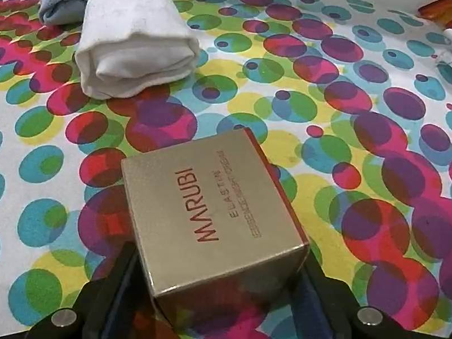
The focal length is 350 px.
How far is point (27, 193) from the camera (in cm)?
14.7
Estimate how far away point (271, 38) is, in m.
0.22
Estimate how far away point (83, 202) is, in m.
0.14
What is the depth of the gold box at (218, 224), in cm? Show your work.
Physical size ≈ 4.1 cm
Edge pixels: (138, 247), (290, 205)
Size in the image = √((290 - 138)² + (247 - 205)²) = 158 px
Depth = focal length · physical size / size in the image = 350 · 4.1 / 158 = 9.1 cm
